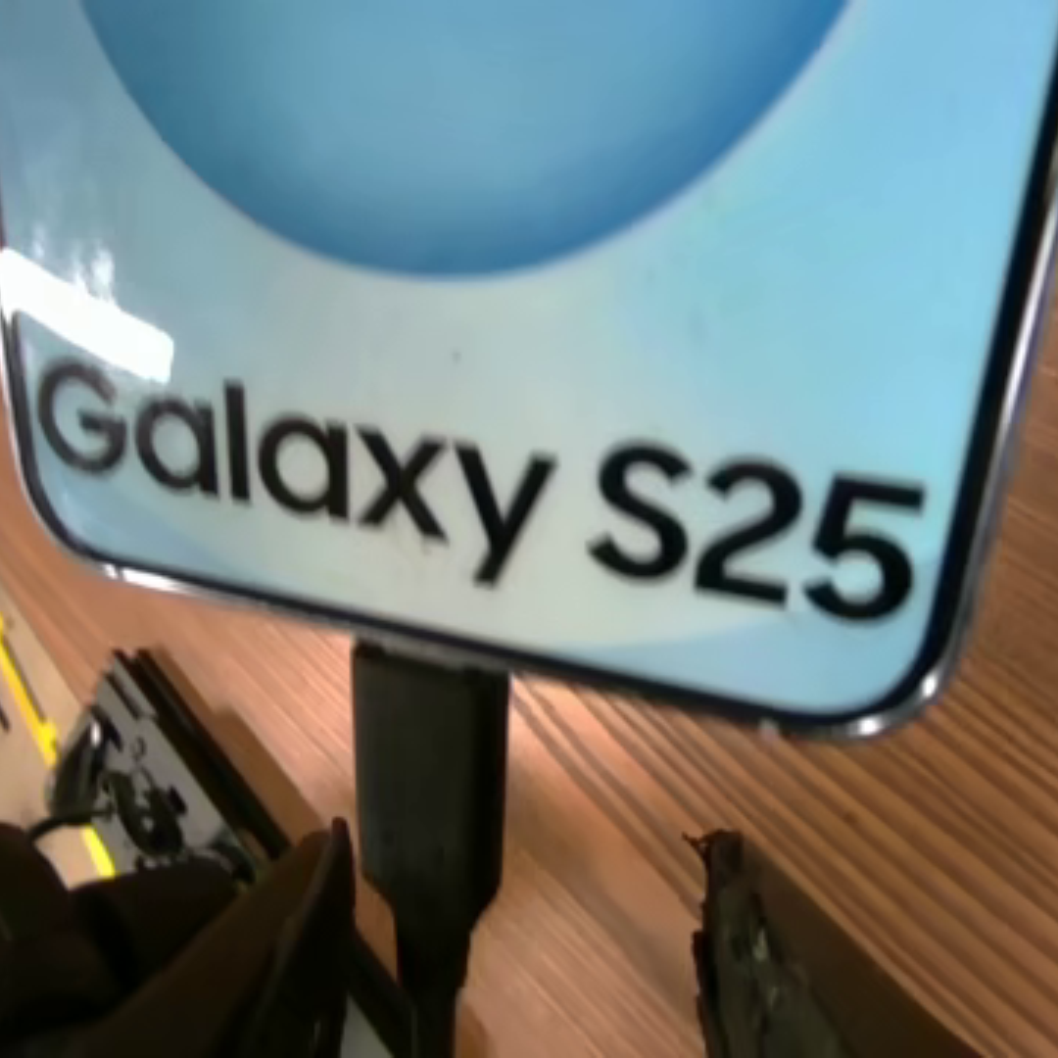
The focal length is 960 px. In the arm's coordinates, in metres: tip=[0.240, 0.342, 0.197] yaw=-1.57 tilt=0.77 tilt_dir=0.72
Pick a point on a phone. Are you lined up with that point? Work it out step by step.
Phone: pixel (521, 295)
Spot straight below the gripper: (526, 875)
Gap right in the image ≈ 0.024 m
Gap up in the image ≈ 0.043 m
Image right, in the arm's axes = (cos(yaw), sin(yaw)) = (cos(-1.57), sin(-1.57)) = (0.001, -1.000)
Image up, in the arm's axes = (-sin(yaw), cos(yaw)) = (1.000, 0.001)
Move = gap right × image right + gap up × image up = 0.024 × (0.001, -1.000) + 0.043 × (1.000, 0.001) = (0.043, -0.024) m
New position = tip + move = (0.240, 0.342) + (0.043, -0.024) = (0.283, 0.318) m
Distance to move = √(0.043² + (-0.024)²) = 0.049 m
Lined up (within 0.02 m)? 0.049 ≥ 0.02, so no
